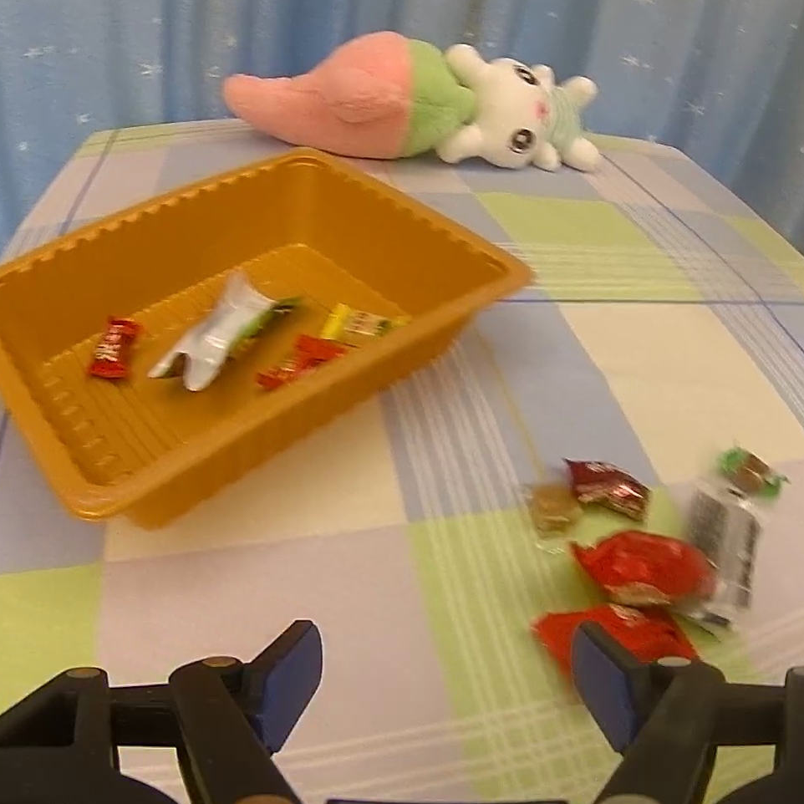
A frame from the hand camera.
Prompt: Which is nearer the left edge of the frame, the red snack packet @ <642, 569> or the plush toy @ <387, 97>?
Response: the plush toy

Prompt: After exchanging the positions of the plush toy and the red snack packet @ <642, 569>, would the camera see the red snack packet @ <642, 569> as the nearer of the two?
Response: no

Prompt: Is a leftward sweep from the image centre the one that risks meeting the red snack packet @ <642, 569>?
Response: no

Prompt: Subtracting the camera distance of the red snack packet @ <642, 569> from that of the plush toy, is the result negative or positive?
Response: positive

